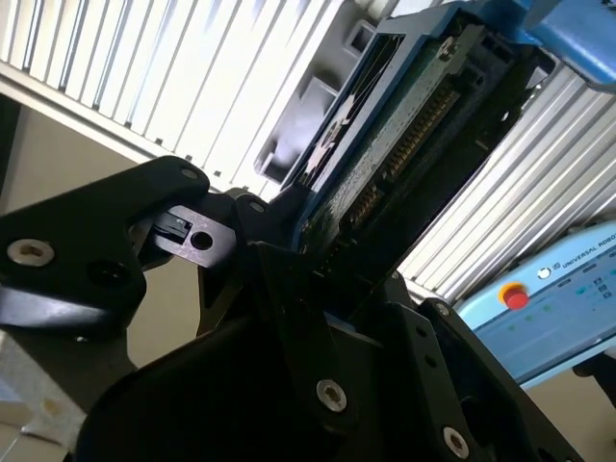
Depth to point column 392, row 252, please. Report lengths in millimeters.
About 101 mm
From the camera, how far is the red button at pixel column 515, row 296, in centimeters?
About 50.7 cm
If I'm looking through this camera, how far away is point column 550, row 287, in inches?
About 20.7 in
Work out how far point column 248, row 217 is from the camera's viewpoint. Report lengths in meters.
About 0.107 m
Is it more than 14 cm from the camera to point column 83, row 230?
Nope
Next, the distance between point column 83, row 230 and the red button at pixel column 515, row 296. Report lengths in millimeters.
About 548 mm
